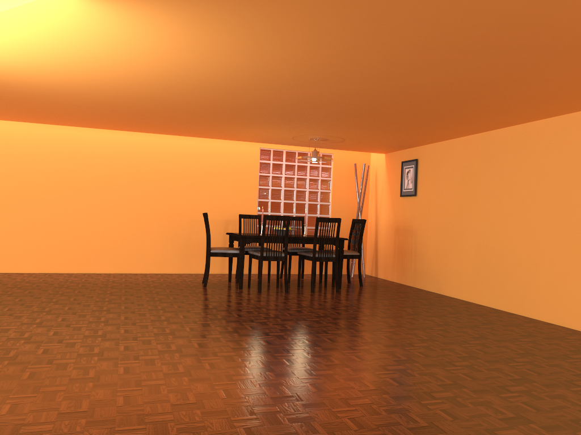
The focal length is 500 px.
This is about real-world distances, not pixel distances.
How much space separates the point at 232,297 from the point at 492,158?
9.36 ft

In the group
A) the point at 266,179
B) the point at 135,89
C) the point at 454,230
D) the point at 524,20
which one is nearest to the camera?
the point at 524,20

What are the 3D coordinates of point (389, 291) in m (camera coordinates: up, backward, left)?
(-0.83, -5.60, -1.10)

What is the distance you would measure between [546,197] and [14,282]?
516cm

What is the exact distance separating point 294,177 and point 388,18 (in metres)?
4.71

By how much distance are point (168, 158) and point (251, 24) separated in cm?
423

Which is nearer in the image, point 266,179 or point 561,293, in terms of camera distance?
point 561,293

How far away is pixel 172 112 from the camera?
4.66 metres

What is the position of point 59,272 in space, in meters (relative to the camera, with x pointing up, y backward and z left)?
(-0.67, -6.06, 2.78)

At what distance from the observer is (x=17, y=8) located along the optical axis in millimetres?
2358

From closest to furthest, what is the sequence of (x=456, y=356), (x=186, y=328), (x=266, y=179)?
(x=456, y=356), (x=186, y=328), (x=266, y=179)

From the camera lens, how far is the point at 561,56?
271 centimetres

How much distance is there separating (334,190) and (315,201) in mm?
336

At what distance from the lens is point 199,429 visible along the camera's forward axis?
72.2 inches

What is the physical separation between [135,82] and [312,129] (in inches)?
82.7

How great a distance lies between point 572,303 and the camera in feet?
13.0

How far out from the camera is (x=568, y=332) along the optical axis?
3816 mm

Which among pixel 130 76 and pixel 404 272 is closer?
pixel 130 76

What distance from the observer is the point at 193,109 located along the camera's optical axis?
14.7ft

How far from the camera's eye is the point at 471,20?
229 cm

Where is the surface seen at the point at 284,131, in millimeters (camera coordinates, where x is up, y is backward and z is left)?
(933, -5424, 64)

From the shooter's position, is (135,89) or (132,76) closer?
(132,76)

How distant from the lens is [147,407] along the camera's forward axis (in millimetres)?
2013
